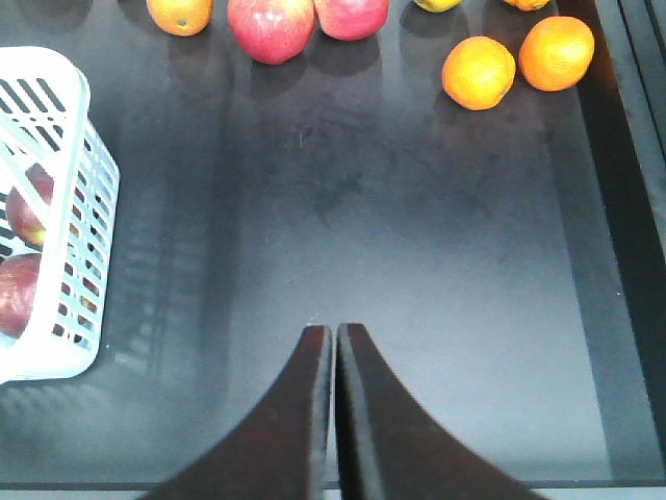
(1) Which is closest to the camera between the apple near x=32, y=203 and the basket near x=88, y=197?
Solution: The apple.
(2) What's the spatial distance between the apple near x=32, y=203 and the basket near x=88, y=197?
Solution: ~95 mm.
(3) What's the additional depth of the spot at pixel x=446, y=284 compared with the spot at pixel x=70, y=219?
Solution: ~115 mm.
